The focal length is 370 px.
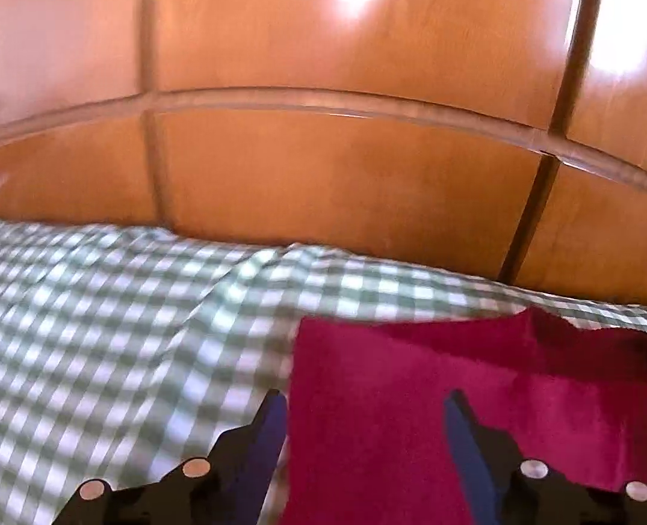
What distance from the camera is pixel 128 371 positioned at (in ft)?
0.74

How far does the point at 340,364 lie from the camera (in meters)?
0.21

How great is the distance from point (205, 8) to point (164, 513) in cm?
36.2

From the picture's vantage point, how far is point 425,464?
162mm

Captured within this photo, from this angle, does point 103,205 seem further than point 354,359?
Yes

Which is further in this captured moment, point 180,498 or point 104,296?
point 104,296

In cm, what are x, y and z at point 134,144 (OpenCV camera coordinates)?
(-20.7, -13.4, 35.5)

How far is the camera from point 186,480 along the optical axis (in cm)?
6.9

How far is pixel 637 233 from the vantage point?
316 mm

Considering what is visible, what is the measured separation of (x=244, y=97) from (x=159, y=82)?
95 millimetres

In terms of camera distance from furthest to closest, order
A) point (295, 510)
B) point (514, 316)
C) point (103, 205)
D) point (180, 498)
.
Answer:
point (103, 205) → point (514, 316) → point (295, 510) → point (180, 498)

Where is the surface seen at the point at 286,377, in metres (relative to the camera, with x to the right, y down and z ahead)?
(-0.024, 0.072, 0.225)

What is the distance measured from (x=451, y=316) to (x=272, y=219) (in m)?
0.21

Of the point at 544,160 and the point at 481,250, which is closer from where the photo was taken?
the point at 544,160

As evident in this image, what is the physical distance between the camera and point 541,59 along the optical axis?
0.823 ft

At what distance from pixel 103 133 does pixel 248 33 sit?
0.20 m

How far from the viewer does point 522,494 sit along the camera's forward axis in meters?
0.06

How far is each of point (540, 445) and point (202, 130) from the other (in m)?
0.38

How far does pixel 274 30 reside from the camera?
10.99 inches

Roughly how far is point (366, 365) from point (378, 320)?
0.07 metres

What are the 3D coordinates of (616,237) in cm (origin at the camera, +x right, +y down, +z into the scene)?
(32.9, -4.0, 32.6)

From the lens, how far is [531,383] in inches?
7.23

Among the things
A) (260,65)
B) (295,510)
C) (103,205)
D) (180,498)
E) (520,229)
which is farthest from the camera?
(103,205)
